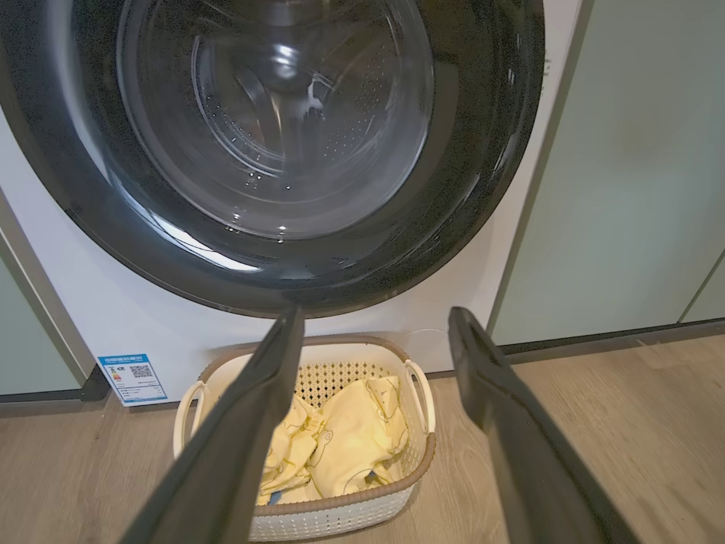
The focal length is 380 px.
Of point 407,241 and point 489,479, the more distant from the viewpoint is point 489,479.
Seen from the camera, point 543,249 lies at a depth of 53 cm.
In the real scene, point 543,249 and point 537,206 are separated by 8 cm, point to point.
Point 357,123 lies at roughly 40 cm from the camera.
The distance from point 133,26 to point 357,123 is 22 cm.
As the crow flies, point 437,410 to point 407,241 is 36 cm.
